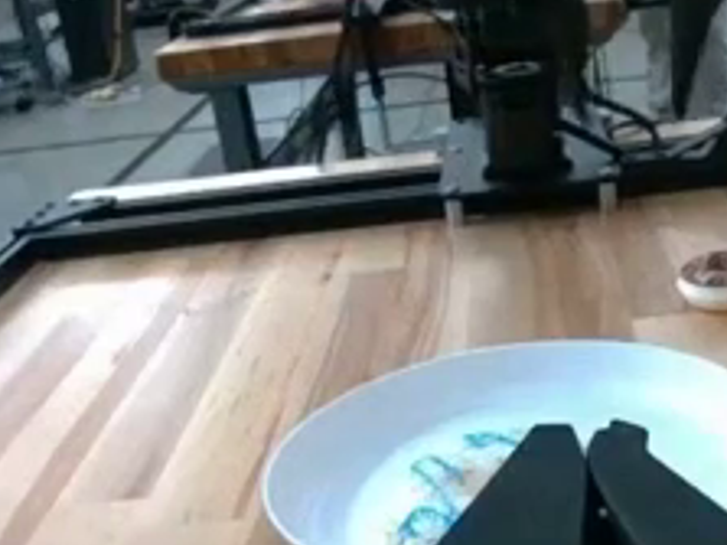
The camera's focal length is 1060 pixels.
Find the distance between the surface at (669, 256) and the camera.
62.4 cm
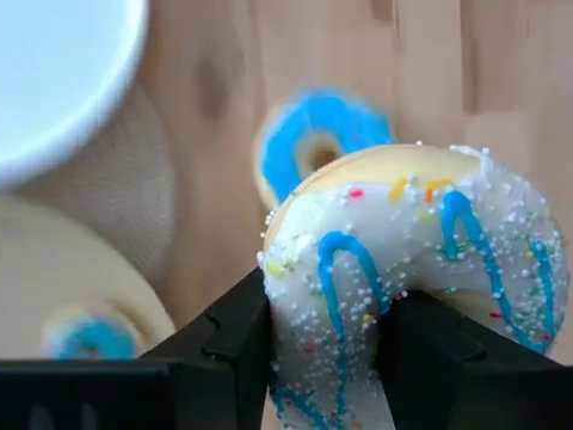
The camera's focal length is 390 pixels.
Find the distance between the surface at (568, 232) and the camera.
25.6 cm
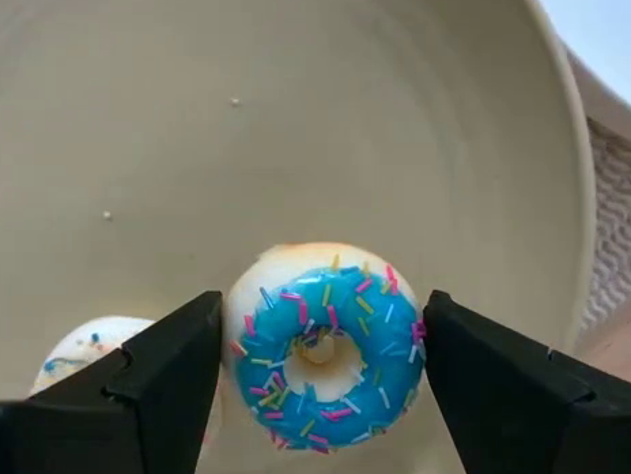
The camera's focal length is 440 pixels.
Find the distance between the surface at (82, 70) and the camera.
11.6 cm
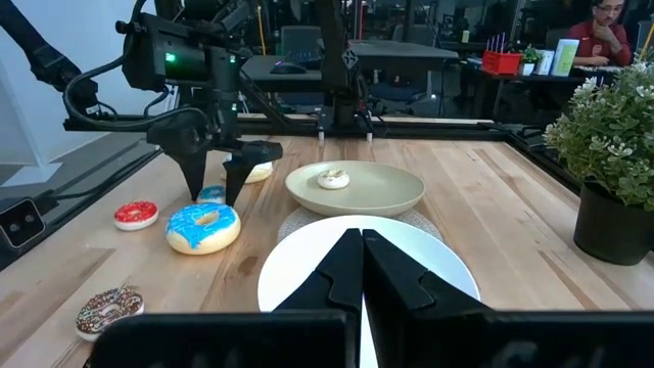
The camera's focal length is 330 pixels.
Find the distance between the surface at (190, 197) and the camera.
49.0 cm
